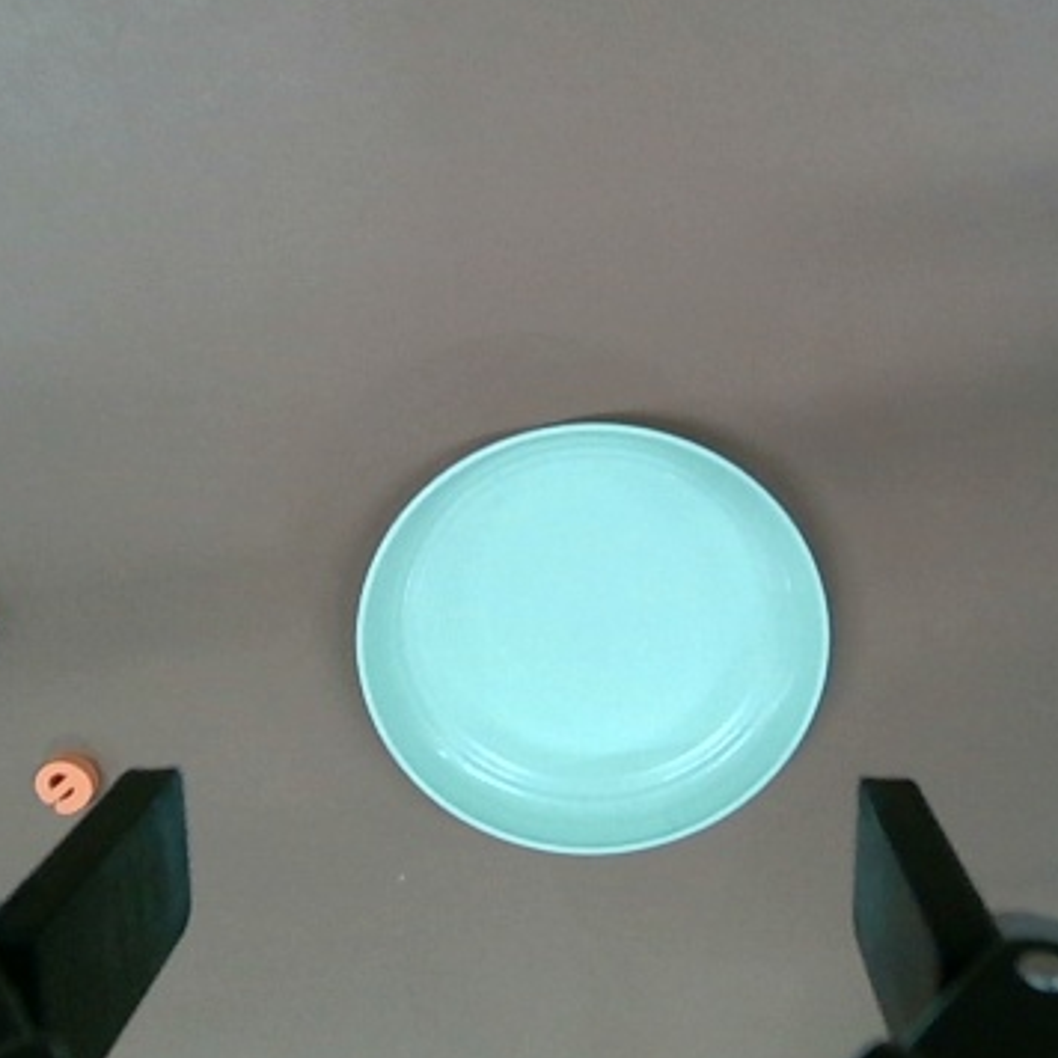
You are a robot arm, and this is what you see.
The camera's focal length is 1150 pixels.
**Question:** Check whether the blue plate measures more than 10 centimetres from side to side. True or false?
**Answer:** True.

